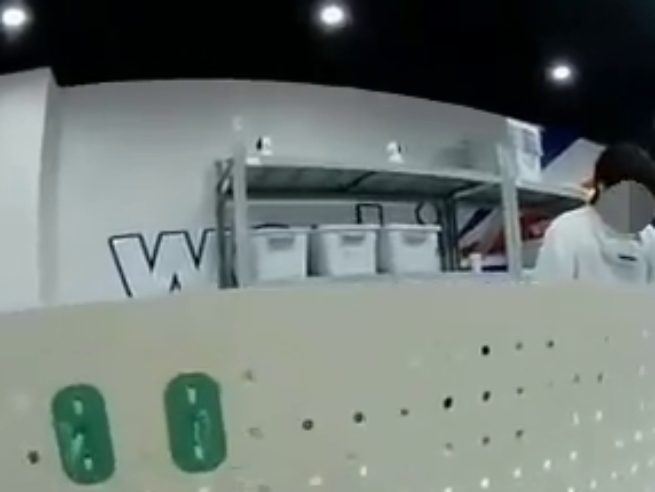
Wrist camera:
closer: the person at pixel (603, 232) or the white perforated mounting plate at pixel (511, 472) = The white perforated mounting plate.
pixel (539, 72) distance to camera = 322 cm.
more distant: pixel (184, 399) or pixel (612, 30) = Pixel (612, 30).
